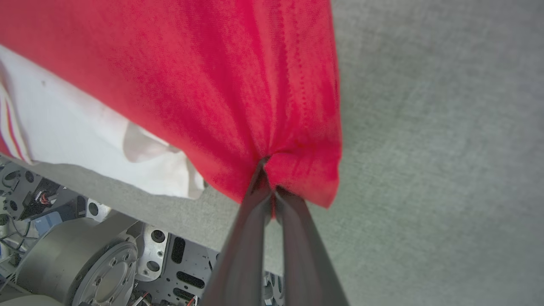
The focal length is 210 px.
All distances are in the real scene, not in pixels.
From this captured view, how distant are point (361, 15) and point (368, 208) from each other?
80 millimetres

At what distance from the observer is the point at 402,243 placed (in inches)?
3.95

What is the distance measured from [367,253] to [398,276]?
0.93 inches

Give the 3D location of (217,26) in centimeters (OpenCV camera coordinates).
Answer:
(-2.1, -4.9, 8.1)

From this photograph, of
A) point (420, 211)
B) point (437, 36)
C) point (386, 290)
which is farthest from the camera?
point (386, 290)

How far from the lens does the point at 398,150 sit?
0.279 feet

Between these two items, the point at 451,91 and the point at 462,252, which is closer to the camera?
the point at 451,91

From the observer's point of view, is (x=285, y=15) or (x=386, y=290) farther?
(x=386, y=290)

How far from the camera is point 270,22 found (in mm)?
77

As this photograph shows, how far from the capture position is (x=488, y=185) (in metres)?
0.084

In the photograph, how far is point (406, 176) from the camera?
8.8cm

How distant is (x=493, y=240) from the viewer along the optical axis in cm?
9.2

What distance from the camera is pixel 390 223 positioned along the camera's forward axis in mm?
97

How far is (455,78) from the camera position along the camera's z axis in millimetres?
73

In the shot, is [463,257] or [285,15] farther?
[463,257]

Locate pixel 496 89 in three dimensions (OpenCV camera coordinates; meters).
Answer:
(0.083, -0.022, 0.071)

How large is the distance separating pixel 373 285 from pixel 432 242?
41 mm

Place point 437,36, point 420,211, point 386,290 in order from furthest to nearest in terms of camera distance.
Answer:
point 386,290, point 420,211, point 437,36

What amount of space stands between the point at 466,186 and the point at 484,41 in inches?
2.24

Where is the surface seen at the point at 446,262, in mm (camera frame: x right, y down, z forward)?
(89, 57, 100)

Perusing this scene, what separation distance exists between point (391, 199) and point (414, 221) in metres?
0.017

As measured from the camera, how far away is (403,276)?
108 millimetres
